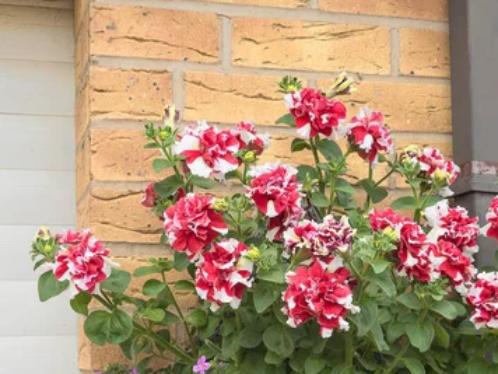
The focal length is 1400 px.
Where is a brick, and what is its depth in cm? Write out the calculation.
Location: (311, 45)
Edge pixels: (232, 41), (389, 51)
Size in pixels = sqrt((389 - 232)^2 + (51 - 41)^2) = 157 px
Physical size ≈ 21.7 cm
Distance = focal length * physical size / size in pixels = 1400 * 21.7 / 157 = 193.5 cm
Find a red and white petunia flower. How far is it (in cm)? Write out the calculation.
Location: (319, 296)
Edge pixels: (287, 287), (358, 308)
Size in pixels = sqrt((358 - 287)^2 + (308 - 287)^2) = 74 px
Physical size ≈ 8.6 cm
Distance = focal length * physical size / size in pixels = 1400 * 8.6 / 74 = 162.7 cm
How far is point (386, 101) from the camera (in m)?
1.96
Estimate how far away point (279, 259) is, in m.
1.72
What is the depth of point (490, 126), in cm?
193.5
